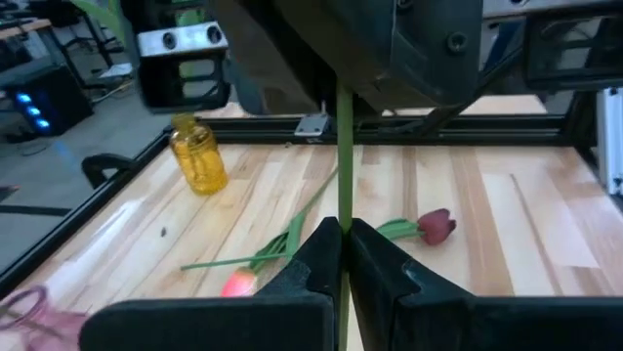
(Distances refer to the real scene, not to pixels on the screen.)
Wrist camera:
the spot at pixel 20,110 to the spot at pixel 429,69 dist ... 3903mm.
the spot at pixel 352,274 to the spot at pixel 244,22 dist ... 69mm.
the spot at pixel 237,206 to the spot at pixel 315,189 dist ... 120mm.
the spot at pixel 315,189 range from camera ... 481mm.
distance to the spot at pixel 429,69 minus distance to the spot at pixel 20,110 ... -2786mm.
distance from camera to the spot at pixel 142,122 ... 2993mm.
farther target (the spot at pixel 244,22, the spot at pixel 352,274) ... The spot at pixel 352,274.
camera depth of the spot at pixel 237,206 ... 472mm.
